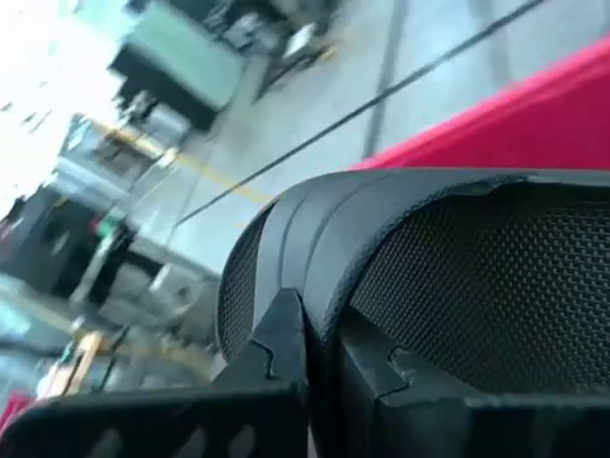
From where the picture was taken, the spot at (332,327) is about 0.08 metres away.
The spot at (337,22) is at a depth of 4.15 metres.
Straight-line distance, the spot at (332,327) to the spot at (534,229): 0.08 metres.
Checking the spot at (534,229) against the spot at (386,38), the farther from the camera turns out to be the spot at (386,38).
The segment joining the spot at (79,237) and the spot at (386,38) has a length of 2.56 metres.
